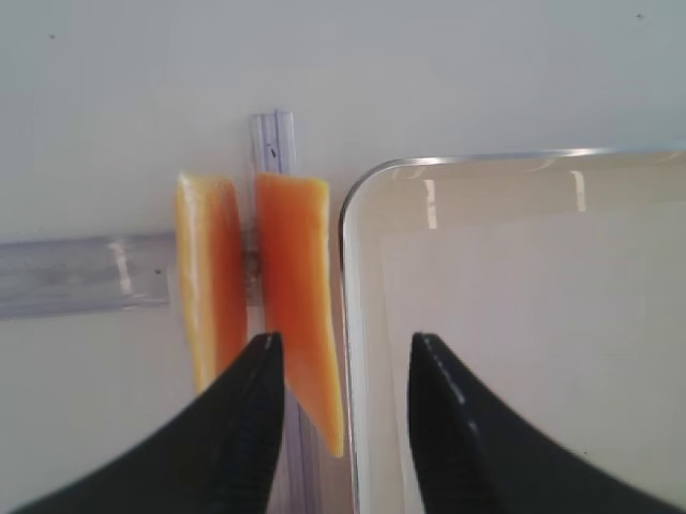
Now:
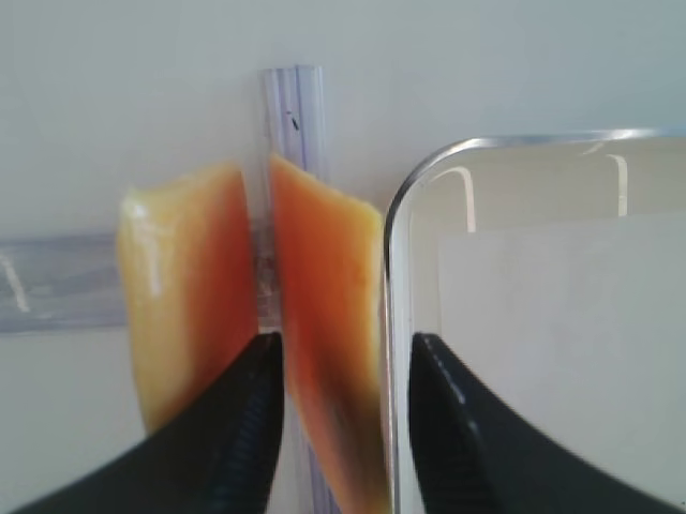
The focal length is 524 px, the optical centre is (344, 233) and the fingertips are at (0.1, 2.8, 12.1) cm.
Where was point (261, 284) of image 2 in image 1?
[247, 273]
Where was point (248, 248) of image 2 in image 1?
[239, 245]
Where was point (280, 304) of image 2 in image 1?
[262, 287]
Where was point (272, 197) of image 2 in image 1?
[257, 203]
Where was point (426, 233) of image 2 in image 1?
[371, 234]
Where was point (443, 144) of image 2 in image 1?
[384, 160]
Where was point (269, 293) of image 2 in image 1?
[253, 279]
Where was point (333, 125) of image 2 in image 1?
[302, 153]
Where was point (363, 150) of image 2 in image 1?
[324, 170]
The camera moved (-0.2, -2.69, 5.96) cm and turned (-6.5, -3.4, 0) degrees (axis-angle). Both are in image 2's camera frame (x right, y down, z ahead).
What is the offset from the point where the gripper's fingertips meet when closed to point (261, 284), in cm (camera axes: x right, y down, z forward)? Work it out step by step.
Match in image 1: (247, 273)
Lens distortion: small
Corrected for the turn = (247, 273) rotated by (6.5, 3.4, 0) degrees = (279, 213)
Disparity in y = 213 − 284 = -71 px
Pixels from centre = 213 − 233 = -20 px
Depth = (focal length × move down − pixels from centre × move ahead) / disparity = (524 × (-2.69) − (-20) × 5.96) / (-71) = (-1409.56 − (-119.2)) / (-71) = -1290.36 / (-71) = 18.2 cm
Right of the camera = (x − centre x) × depth / focal length = (261 − 344) × 18.2 / 524 = -2.9 cm
Down from the camera = (y − centre y) × depth / focal length = (284 − 233) × 18.2 / 524 = 1.8 cm
Offset = (right, down, depth) − fingertips = (-2.9, 1.8, 18.2) − (0.1, 2.8, 12.1) = (-3.0, -1.0, 6.1) cm
Between the fingers? no
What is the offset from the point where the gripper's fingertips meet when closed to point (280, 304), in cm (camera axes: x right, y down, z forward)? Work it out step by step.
Match in image 1: (262, 287)
Lens distortion: small
Corrected for the turn = (262, 287) rotated by (6.5, 3.4, 0) degrees = (294, 227)
Disparity in y = 227 − 304 = -77 px
Pixels from centre = 227 − 233 = -6 px
Depth = (focal length × move down − pixels from centre × move ahead) / disparity = (524 × (-2.69) − (-6) × 5.96) / (-77) = (-1409.56 − (-35.76)) / (-77) = -1373.8 / (-77) = 17.8 cm
Right of the camera = (x − centre x) × depth / focal length = (280 − 344) × 17.8 / 524 = -2.2 cm
Down from the camera = (y − centre y) × depth / focal length = (304 − 233) × 17.8 / 524 = 2.4 cm
Offset = (right, down, depth) − fingertips = (-2.2, 2.4, 17.8) − (0.1, 2.8, 12.1) = (-2.3, -0.4, 5.7) cm
Between the fingers? no
